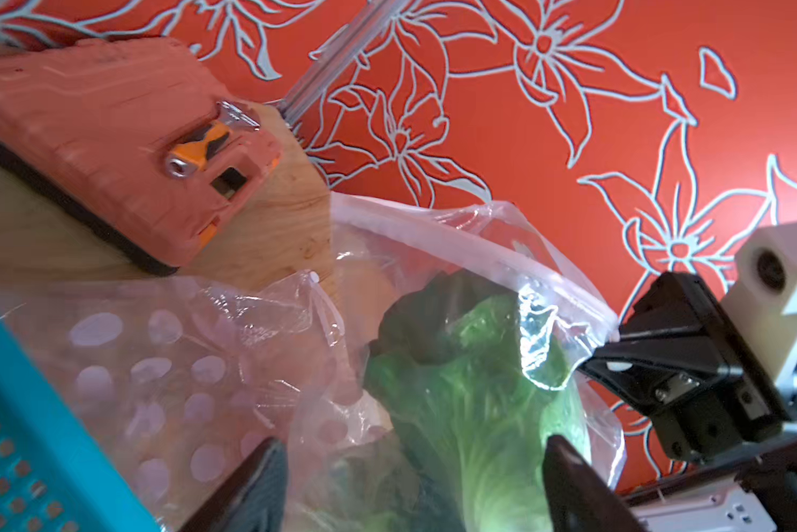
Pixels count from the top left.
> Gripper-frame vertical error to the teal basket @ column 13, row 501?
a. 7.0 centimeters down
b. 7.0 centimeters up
a. 7.0 centimeters down
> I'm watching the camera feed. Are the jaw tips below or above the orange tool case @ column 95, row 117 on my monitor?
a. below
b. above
a. below
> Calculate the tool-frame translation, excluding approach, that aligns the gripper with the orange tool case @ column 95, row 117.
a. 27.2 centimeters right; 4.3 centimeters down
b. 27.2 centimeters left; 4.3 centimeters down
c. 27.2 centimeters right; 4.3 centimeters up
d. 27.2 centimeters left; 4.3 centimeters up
d. 27.2 centimeters left; 4.3 centimeters up
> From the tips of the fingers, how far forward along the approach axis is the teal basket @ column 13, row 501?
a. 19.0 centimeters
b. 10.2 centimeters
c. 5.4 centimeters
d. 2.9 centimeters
d. 2.9 centimeters
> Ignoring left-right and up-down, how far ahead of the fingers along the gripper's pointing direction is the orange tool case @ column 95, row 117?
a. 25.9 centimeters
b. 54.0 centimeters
a. 25.9 centimeters
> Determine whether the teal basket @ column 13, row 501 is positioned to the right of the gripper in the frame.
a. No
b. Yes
a. No
